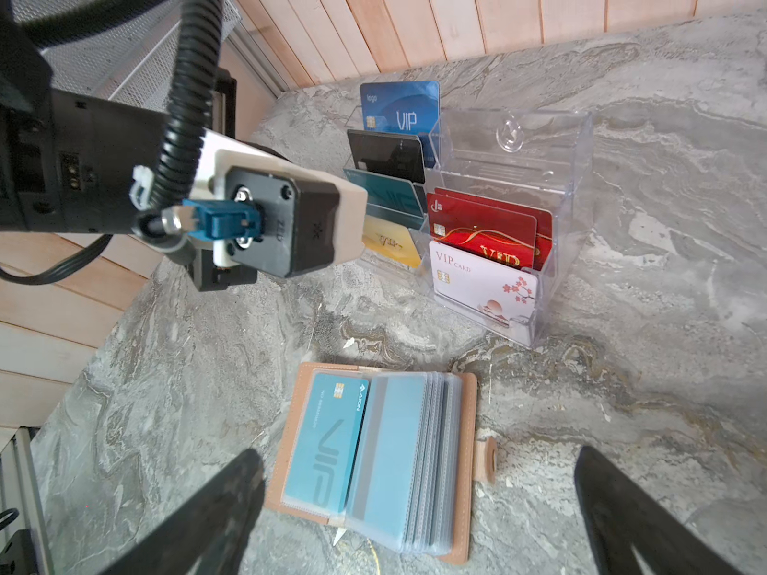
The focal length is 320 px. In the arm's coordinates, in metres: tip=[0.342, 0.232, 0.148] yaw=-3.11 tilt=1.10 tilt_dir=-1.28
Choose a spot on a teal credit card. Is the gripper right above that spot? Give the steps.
Teal credit card: at (329, 434)
Going straight down, the gripper lands at: (510, 483)
Offset right in the picture ≈ -0.132 m
Offset up in the picture ≈ 0.033 m
Picture right, in the arm's axes = (cos(yaw), sin(yaw)) = (cos(-3.11), sin(-3.11)) = (-1.000, -0.032)
Picture up, in the arm's axes = (-sin(yaw), cos(yaw)) = (0.032, -1.000)
Move = offset right * picture right + offset up * picture up = -0.132 * (-1.000, -0.032) + 0.033 * (0.032, -1.000) = (0.133, -0.029) m
New position = tip + move = (0.342, 0.232) + (0.133, -0.029) = (0.475, 0.203) m
Distance to move = sqrt(0.133^2 + (-0.029)^2) = 0.136 m
Lined up (within 0.02 m)? 0.136 >= 0.02, so no
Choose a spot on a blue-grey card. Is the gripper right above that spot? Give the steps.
Blue-grey card: at (399, 104)
Going straight down, the gripper lands at: (510, 483)
Offset right in the picture ≈ -0.025 m
Offset up in the picture ≈ 0.231 m
Picture right, in the arm's axes = (cos(yaw), sin(yaw)) = (cos(-3.11), sin(-3.11)) = (-1.000, -0.032)
Picture up, in the arm's axes = (-sin(yaw), cos(yaw)) = (0.032, -1.000)
Move = offset right * picture right + offset up * picture up = -0.025 * (-1.000, -0.032) + 0.231 * (0.032, -1.000) = (0.032, -0.230) m
New position = tip + move = (0.342, 0.232) + (0.032, -0.230) = (0.374, 0.002) m
Distance to move = sqrt(0.032^2 + (-0.230)^2) = 0.232 m
Lined up (within 0.02 m)? 0.232 >= 0.02, so no
